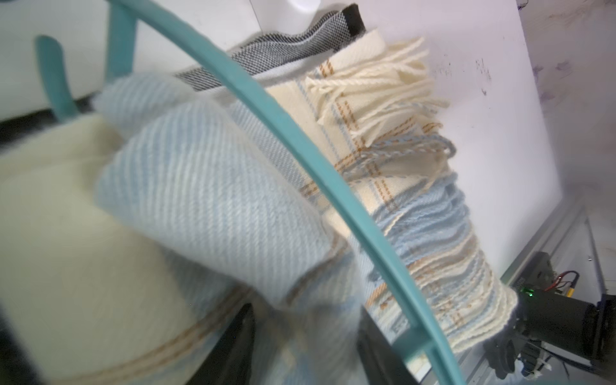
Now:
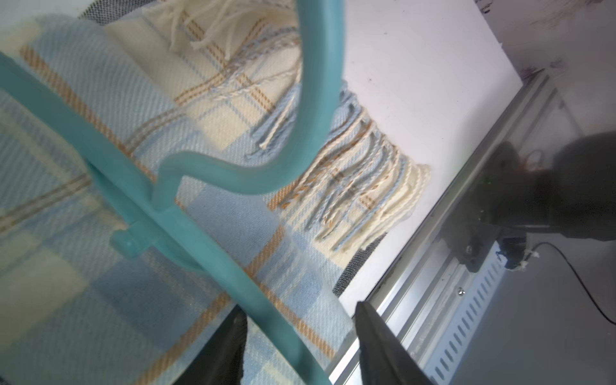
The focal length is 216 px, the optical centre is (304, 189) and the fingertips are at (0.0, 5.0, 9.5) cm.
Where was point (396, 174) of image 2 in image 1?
[488, 297]
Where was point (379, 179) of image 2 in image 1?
[474, 299]
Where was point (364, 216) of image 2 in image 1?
[450, 330]
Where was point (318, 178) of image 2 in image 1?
[417, 283]
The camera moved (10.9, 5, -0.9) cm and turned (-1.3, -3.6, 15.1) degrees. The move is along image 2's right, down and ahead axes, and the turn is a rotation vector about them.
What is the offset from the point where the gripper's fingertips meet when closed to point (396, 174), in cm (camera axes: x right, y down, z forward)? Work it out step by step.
Match in image 1: (488, 297)
Lens distortion: small
Corrected for the turn = (488, 297) rotated by (1.3, 3.6, -15.1) degrees = (534, 242)
Parallax in x = 534 - 396 = 138 px
Pixels from centre = 534 - 304 = 230 px
Depth = (focal length * move right - pixels from centre * move ahead) / parallax = (216 * 10.9 - 230 * (-0.9)) / 138 = (2354.4 - (-207)) / 138 = 2561.4 / 138 = 18.6 cm
Right of the camera = (x - centre x) * depth / focal length = (396 - 304) * 18.6 / 216 = 7.9 cm
Down from the camera = (y - centre y) * depth / focal length = (174 - 189) * 18.6 / 216 = -1.3 cm
From the fingertips = (right, down, depth) - fingertips = (7.9, -1.3, 18.6) - (0.0, 5.0, 9.5) = (7.9, -6.3, 9.1) cm
Between the fingers? no
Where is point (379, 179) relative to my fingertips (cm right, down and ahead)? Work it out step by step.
Match in image 1: (474, 299)
Lens distortion: small
Corrected for the turn = (474, 299) rotated by (1.3, 3.6, -15.1) degrees = (519, 247)
Parallax in x = 519 - 379 = 140 px
Pixels from centre = 519 - 304 = 215 px
Depth = (focal length * move right - pixels from centre * move ahead) / parallax = (216 * 10.9 - 215 * (-0.9)) / 140 = (2354.4 - (-193.5)) / 140 = 2547.9 / 140 = 18.2 cm
Right of the camera = (x - centre x) * depth / focal length = (379 - 304) * 18.2 / 216 = 6.3 cm
Down from the camera = (y - centre y) * depth / focal length = (179 - 189) * 18.2 / 216 = -0.8 cm
From the fingertips = (right, down, depth) - fingertips = (6.3, -0.8, 18.2) - (0.0, 5.0, 9.5) = (6.3, -5.8, 8.7) cm
Between the fingers? no
